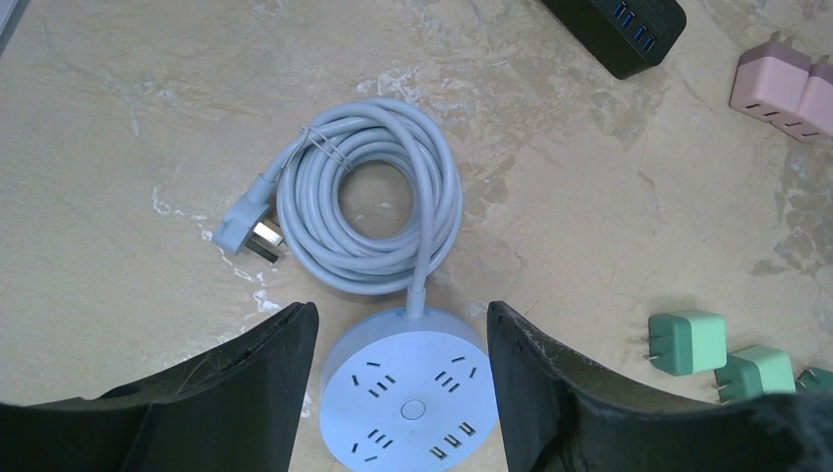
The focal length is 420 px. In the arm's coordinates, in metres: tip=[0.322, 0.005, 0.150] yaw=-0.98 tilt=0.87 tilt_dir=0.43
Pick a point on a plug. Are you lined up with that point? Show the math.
Plug: pixel (773, 68)
Going straight down, the gripper lands at: (374, 286)
Gap right in the image ≈ 0.291 m
Gap up in the image ≈ 0.158 m
Image right, in the arm's axes = (cos(yaw), sin(yaw)) = (cos(-0.98), sin(-0.98)) = (0.557, -0.830)
Image up, in the arm's axes = (-sin(yaw), cos(yaw)) = (0.830, 0.557)
Move = gap right × image right + gap up × image up = 0.291 × (0.557, -0.830) + 0.158 × (0.830, 0.557) = (0.293, -0.154) m
Target = tip + move = (0.322, 0.005) + (0.293, -0.154) = (0.615, -0.149) m
Distance to move = √(0.293² + (-0.154)²) = 0.331 m
Lined up (within 0.02 m)? 0.331 ≥ 0.02, so no
